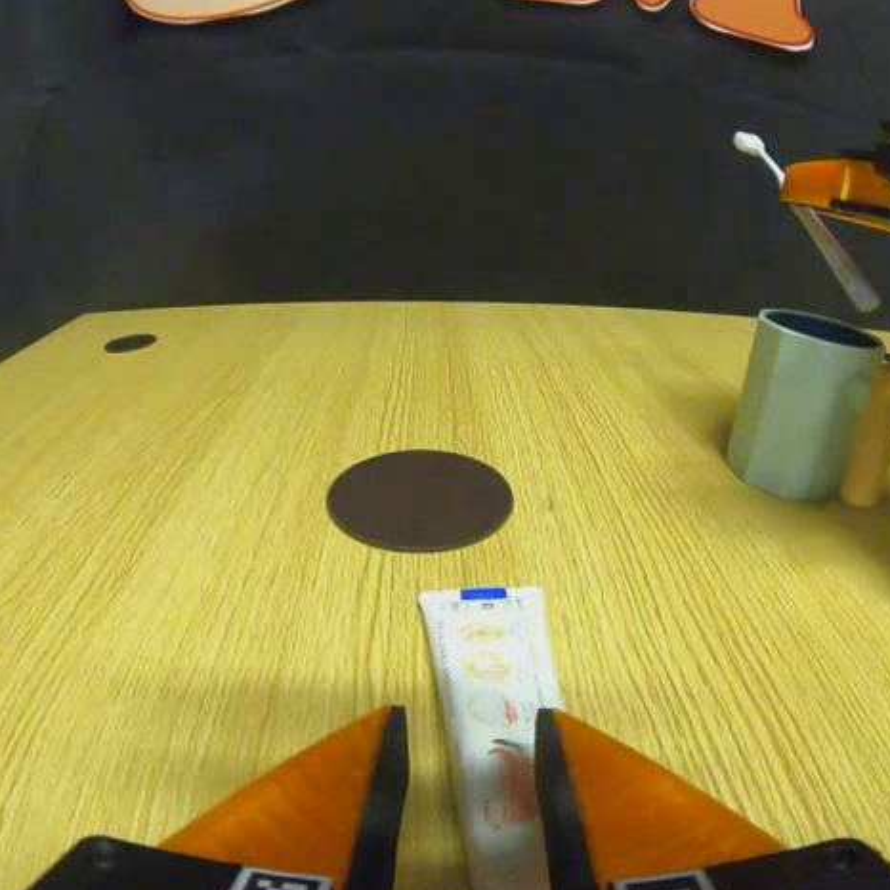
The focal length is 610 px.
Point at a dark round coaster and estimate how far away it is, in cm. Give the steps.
Location: (419, 499)
Opposite edges: (327, 501), (512, 501)
Size in the image = 512 - 327 = 185 px
Actual size ≈ 9.7 cm
Depth = focal length * actual size / size in the image = 610 * 9.7 / 185 = 32.0 cm
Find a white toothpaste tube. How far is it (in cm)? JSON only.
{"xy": [495, 671], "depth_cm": 19.8}
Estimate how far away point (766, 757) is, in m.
0.174
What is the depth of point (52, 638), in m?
0.205
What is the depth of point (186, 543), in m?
0.274
